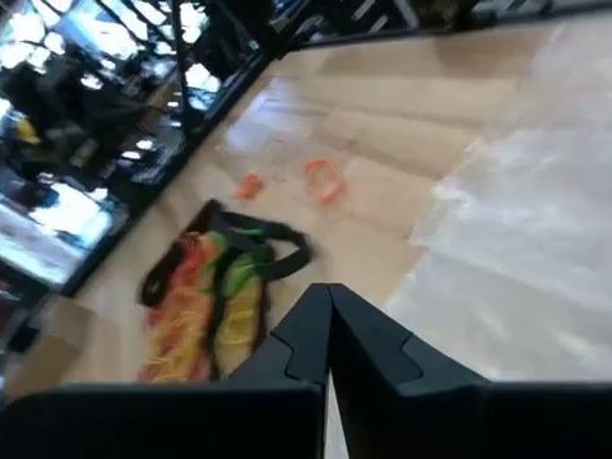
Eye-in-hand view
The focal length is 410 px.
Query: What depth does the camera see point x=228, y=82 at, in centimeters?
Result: Around 75.7 cm.
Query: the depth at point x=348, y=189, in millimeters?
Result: 336 mm or so.
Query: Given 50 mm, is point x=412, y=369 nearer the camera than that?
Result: nope
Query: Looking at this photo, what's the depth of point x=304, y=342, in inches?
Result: I'd estimate 2.8 in.
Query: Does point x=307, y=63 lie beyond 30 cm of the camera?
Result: yep
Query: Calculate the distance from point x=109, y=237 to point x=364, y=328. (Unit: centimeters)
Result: roughly 74.6 cm
